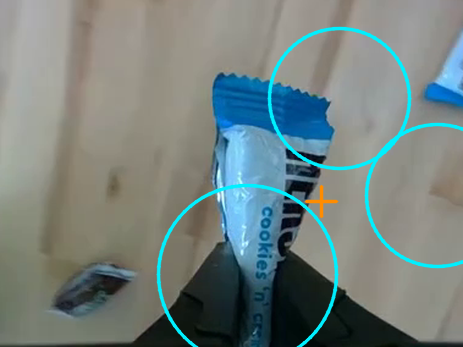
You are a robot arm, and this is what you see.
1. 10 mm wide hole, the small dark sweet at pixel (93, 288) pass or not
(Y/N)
N
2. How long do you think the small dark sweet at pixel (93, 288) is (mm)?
56 mm
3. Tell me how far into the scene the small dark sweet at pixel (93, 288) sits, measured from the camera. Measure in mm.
292 mm
